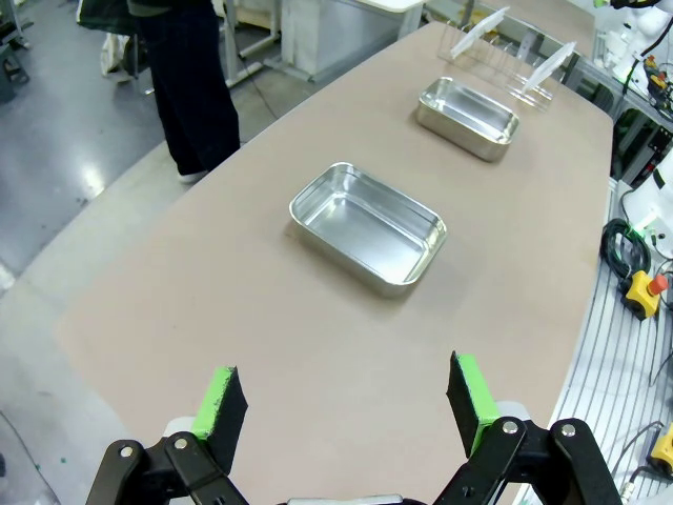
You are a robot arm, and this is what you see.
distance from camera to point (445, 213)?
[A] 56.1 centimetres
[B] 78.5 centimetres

[A] 56.1 centimetres

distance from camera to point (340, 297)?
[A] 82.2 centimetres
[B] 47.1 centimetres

[B] 47.1 centimetres

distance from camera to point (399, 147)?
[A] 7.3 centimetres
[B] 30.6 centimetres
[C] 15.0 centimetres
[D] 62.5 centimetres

[D] 62.5 centimetres

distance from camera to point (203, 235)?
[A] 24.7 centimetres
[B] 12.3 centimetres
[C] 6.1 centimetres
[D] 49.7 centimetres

[D] 49.7 centimetres

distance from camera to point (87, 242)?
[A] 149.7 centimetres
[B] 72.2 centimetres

[A] 149.7 centimetres

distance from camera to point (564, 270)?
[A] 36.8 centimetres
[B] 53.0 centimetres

[B] 53.0 centimetres

